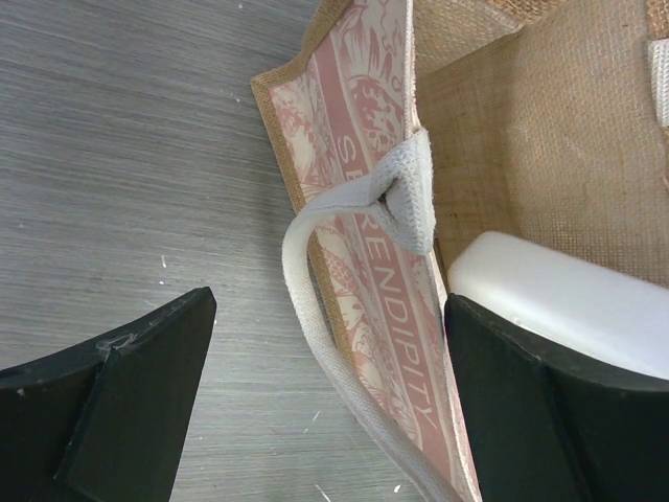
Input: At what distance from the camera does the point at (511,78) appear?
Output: Roughly 23.5 centimetres.
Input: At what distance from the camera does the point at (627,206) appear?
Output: Roughly 21.6 centimetres.
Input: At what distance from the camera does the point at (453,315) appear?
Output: Roughly 14.0 centimetres.
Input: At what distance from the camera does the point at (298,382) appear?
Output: Roughly 38.5 centimetres.
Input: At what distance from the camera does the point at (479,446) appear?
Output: Roughly 11.5 centimetres.
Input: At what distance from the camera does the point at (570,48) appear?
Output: Roughly 19.9 centimetres.
